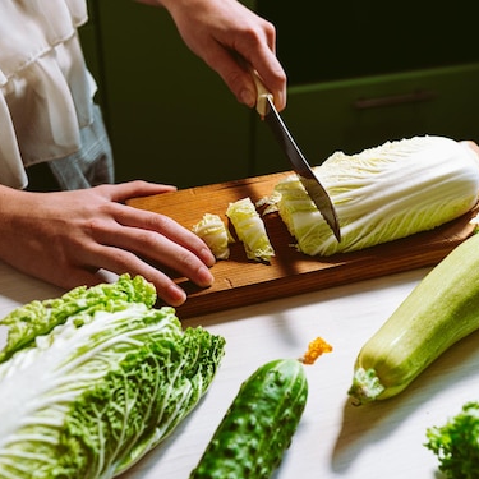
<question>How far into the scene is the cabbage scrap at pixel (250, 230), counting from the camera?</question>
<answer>95.0 centimetres</answer>
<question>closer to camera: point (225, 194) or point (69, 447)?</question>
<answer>point (69, 447)</answer>
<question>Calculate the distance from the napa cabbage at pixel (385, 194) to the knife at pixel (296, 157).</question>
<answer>8.8 centimetres</answer>
